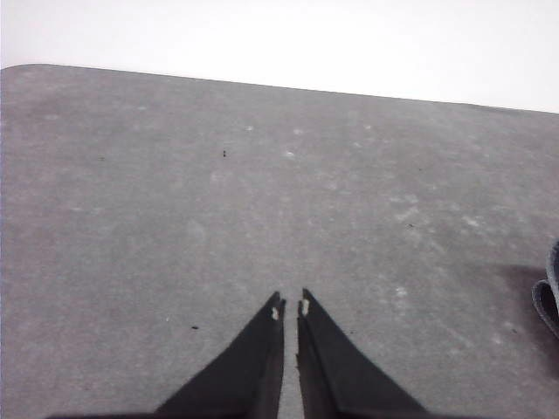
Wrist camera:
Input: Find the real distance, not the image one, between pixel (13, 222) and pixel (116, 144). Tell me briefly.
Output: ~15.7 centimeters
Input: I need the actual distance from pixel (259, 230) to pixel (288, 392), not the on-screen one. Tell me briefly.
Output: approx 14.9 centimeters
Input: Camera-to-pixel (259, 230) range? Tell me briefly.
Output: Close to 34.5 centimeters.
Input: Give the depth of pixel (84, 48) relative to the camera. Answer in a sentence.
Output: Its depth is about 64.6 centimeters.
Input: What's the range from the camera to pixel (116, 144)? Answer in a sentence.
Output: It's roughly 44.5 centimeters from the lens.
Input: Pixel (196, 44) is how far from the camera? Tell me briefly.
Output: About 65.7 centimeters.
